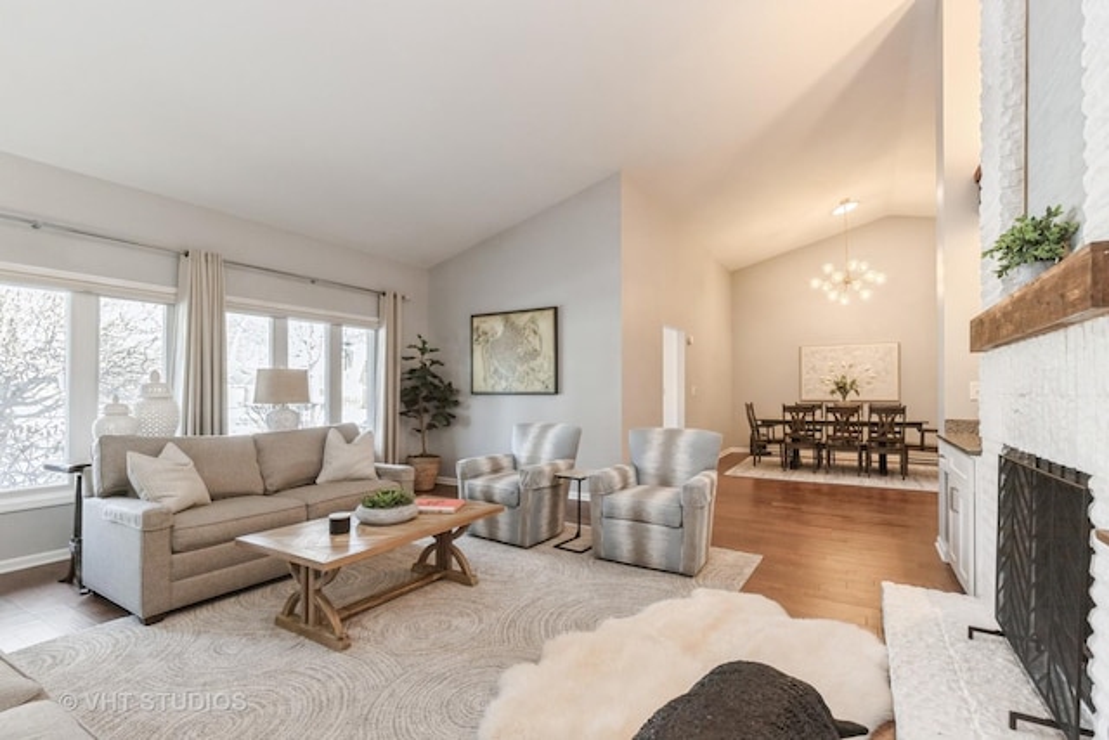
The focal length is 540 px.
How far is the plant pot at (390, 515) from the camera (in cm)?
289.3
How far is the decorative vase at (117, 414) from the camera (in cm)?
360.7
